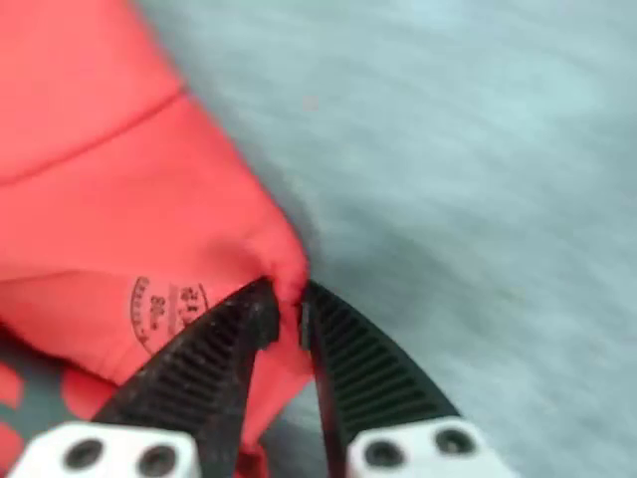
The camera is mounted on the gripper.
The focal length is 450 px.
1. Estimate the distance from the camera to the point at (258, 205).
Roughly 10.8 centimetres.
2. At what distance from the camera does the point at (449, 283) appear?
Roughly 11.6 centimetres.
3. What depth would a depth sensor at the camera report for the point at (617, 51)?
Roughly 8.4 centimetres.
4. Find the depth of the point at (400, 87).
Roughly 9.0 centimetres.
